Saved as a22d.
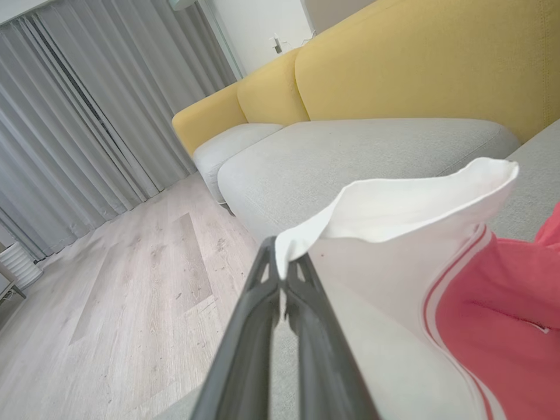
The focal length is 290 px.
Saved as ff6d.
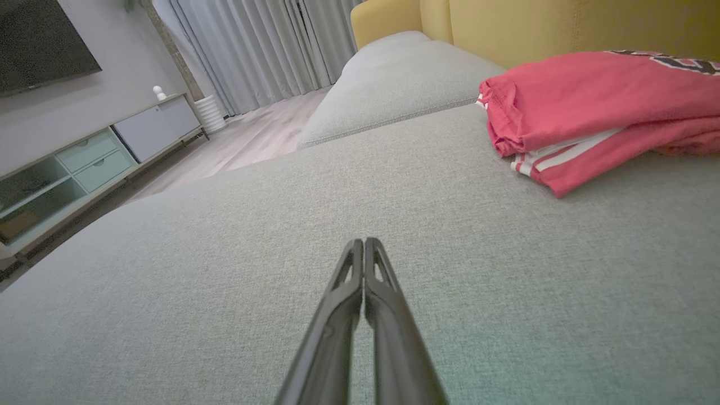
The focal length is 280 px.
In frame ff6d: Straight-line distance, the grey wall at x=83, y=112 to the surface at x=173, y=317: 288.5 cm.
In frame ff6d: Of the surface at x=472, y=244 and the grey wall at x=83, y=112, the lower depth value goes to the surface at x=472, y=244.
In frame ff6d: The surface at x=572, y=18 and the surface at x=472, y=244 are 54.2 cm apart.
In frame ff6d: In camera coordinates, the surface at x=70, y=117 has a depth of 196.6 cm.
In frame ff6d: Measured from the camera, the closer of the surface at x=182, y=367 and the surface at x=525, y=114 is the surface at x=182, y=367.
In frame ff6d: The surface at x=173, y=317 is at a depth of 22.1 cm.
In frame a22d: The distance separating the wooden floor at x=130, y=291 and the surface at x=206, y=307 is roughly 65.7 cm.
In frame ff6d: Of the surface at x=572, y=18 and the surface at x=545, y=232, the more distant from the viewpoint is the surface at x=572, y=18.
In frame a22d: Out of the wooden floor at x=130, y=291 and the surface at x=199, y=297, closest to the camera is the surface at x=199, y=297.
